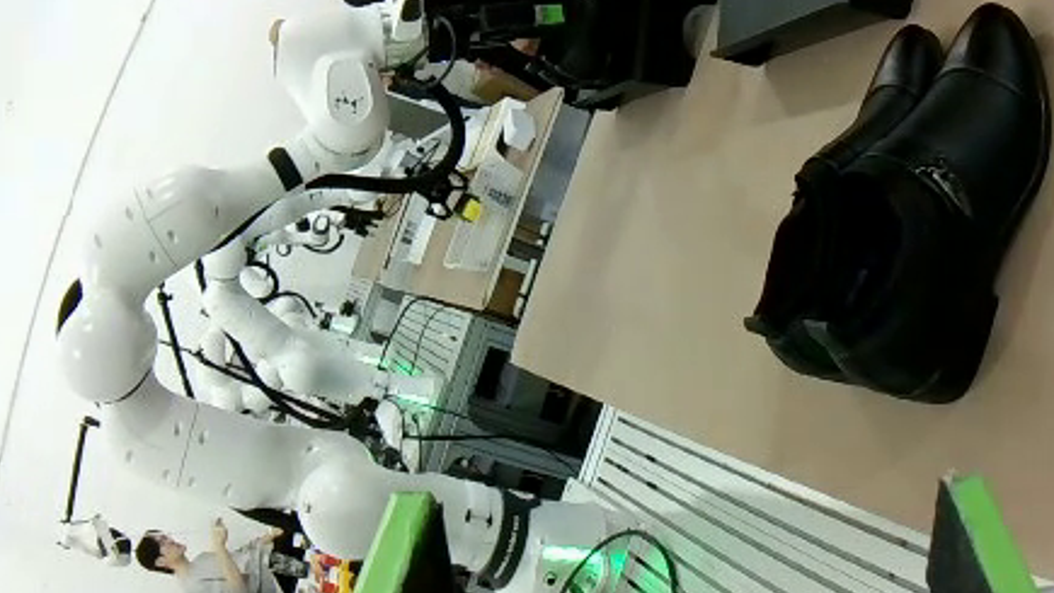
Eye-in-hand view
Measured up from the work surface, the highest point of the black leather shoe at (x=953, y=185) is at 9.4 cm.
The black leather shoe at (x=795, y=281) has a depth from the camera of 55.0 cm.
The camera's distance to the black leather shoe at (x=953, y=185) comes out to 48.1 cm.
